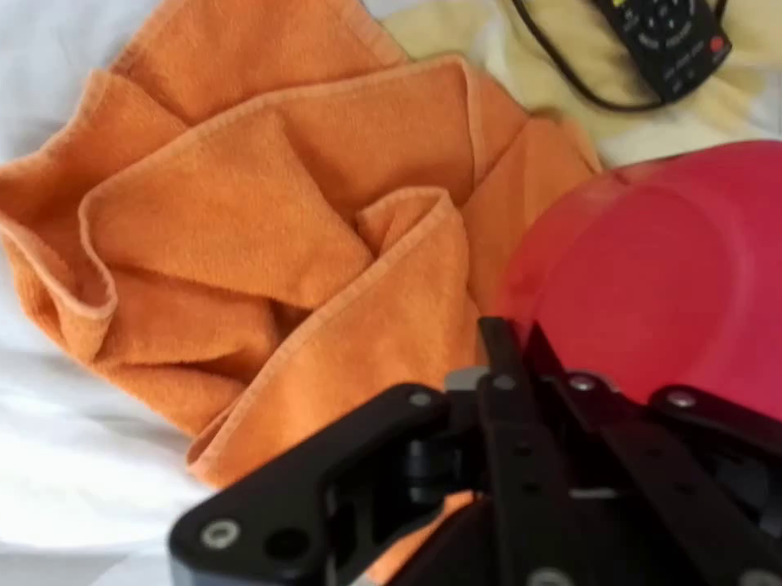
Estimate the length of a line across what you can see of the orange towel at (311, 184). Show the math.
Physical span ~ 23.8 cm
Edges: (114, 382), (439, 58)
Span in pixels = sqrt((439 - 114)**2 + (382 - 58)**2) = 459 px
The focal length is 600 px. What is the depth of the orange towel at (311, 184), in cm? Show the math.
Distance = focal length * physical span / span in pixels = 600 * 23.8 / 459 = 31.1 cm
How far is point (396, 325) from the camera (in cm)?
30.5
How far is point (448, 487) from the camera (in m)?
0.125
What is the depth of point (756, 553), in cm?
7.3
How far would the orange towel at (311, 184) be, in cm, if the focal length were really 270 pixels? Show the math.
Distance = focal length * physical span / span in pixels = 270 * 23.8 / 459 = 14.0 cm
